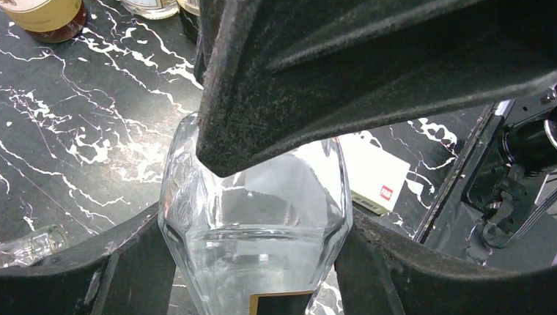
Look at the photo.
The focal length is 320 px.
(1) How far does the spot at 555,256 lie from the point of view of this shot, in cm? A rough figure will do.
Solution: ~36 cm
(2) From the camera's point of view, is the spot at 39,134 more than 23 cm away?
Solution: yes
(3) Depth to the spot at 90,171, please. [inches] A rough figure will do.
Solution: ~12 in
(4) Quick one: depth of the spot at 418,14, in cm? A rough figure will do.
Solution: ~5 cm
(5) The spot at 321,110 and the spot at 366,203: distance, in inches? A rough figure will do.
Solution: ~11 in
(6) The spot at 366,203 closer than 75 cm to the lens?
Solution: yes
